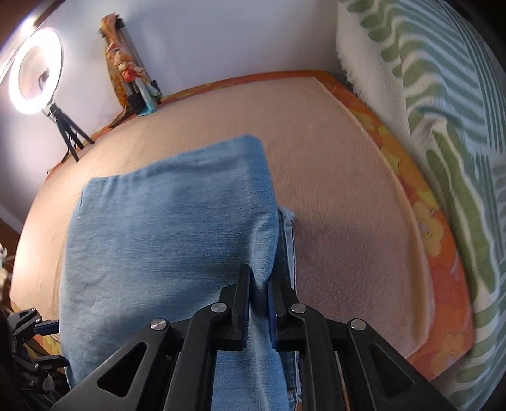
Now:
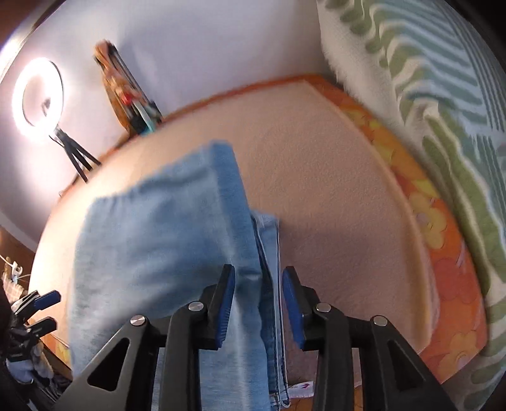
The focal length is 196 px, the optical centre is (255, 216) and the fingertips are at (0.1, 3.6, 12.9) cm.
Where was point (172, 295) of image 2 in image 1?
[187, 294]
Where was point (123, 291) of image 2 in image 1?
[126, 286]
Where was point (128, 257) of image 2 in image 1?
[132, 248]
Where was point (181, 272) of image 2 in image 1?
[197, 269]
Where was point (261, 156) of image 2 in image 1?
[272, 149]
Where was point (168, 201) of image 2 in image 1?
[183, 189]
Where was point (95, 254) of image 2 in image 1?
[92, 242]
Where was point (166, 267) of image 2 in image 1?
[180, 262]
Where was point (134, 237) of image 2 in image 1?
[140, 226]
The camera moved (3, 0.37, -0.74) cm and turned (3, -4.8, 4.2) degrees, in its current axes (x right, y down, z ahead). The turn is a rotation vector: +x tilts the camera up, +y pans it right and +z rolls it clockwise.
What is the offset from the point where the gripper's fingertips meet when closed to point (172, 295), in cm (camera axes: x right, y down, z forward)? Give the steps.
Same point in image 1: (187, 294)
Lens distortion: too large to triangulate
Estimated depth: about 13.1 cm
Right of the camera: about -6.3 cm
Down from the camera: about 6.1 cm
Offset = (right, down, depth) - fingertips = (-6.3, 6.1, 13.1) - (0.1, 3.6, 12.9) = (-6.4, 2.5, 0.2) cm
Between the fingers? no
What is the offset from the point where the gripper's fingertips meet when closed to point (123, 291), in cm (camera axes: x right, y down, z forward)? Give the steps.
Same point in image 1: (126, 286)
Lens distortion: too large to triangulate
Estimated depth: about 14.0 cm
Right of the camera: about -12.1 cm
Down from the camera: about 6.9 cm
Offset = (right, down, depth) - fingertips = (-12.1, 6.9, 14.0) - (0.1, 3.6, 12.9) = (-12.2, 3.3, 1.1) cm
Between the fingers? no
